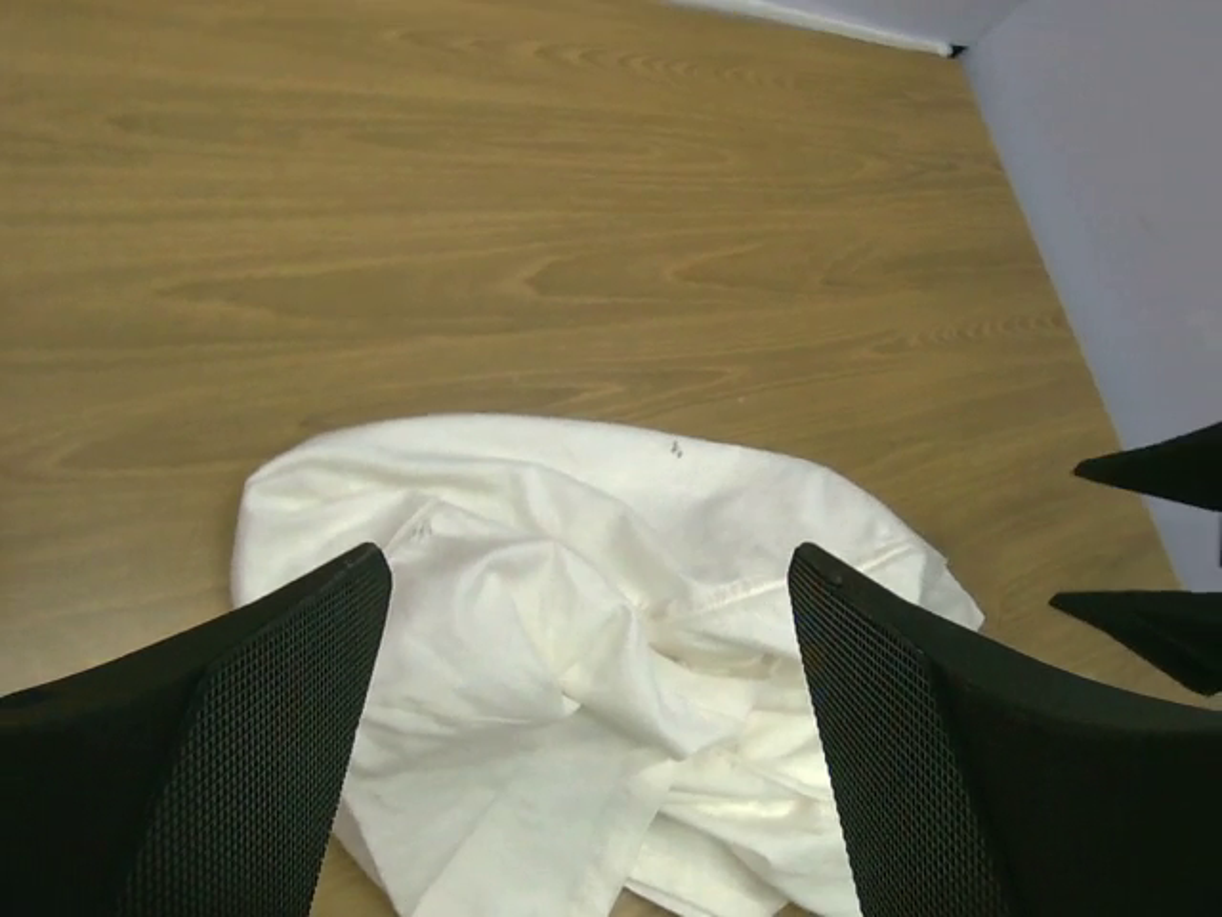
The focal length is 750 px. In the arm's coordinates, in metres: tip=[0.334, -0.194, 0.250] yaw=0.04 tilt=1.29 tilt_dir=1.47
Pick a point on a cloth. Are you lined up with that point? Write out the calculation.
Cloth: at (587, 725)
Where the gripper would land if lowered straight down: (412, 657)
Offset right in the image ≈ 0.092 m
Offset up in the image ≈ -0.020 m
Image right, in the arm's axes = (cos(yaw), sin(yaw)) = (cos(0.04), sin(0.04)) = (0.999, 0.040)
Image up, in the arm's axes = (-sin(yaw), cos(yaw)) = (-0.040, 0.999)
Move = offset right * image right + offset up * image up = 0.092 * (0.999, 0.040) + (-0.020) * (-0.040, 0.999) = (0.093, -0.016) m
Goal = tip + move = (0.334, -0.194) + (0.093, -0.016) = (0.427, -0.210) m
Distance to move = sqrt(0.093^2 + (-0.016)^2) = 0.094 m
Lined up (within 0.02 m)? 0.094 >= 0.02, so no
